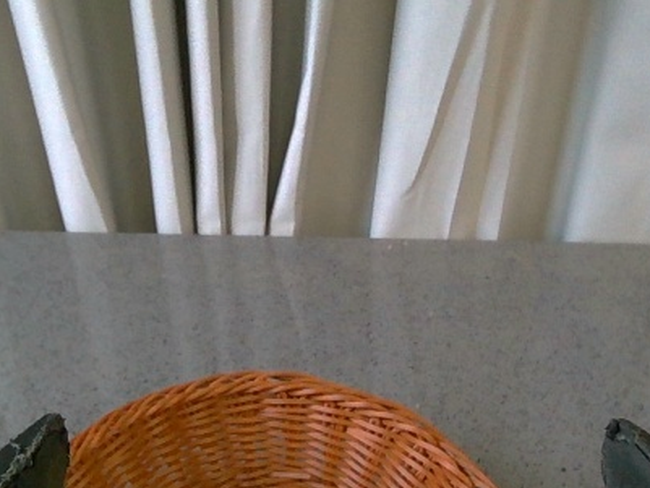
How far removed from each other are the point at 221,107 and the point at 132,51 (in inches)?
3.81

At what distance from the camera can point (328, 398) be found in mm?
348

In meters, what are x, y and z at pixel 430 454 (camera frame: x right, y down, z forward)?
(0.052, 0.105, 0.319)

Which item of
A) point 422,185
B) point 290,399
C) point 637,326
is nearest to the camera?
point 290,399

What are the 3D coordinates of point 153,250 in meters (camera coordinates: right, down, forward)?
(-0.166, 0.006, 0.614)

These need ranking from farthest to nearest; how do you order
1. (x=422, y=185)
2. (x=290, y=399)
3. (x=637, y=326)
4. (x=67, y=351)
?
1. (x=422, y=185)
2. (x=637, y=326)
3. (x=67, y=351)
4. (x=290, y=399)

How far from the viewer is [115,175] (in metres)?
0.638

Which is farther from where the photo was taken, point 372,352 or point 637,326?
point 637,326

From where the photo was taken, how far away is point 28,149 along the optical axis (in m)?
0.640

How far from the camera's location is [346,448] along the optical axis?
1.137ft

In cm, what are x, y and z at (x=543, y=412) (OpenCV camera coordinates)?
(14.7, 11.4, 43.6)

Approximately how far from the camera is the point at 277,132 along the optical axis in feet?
1.938

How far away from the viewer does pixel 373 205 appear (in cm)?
63.7

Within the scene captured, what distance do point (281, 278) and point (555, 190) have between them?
0.278m

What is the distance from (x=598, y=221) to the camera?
0.629 metres

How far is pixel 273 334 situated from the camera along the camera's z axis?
1.652ft

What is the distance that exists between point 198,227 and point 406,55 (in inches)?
10.04

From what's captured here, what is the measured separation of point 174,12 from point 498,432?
412 millimetres

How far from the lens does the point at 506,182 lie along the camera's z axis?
0.607 m

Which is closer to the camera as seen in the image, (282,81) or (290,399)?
(290,399)

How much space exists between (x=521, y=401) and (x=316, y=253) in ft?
0.795

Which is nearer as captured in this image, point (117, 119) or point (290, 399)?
point (290, 399)

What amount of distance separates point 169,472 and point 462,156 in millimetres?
372
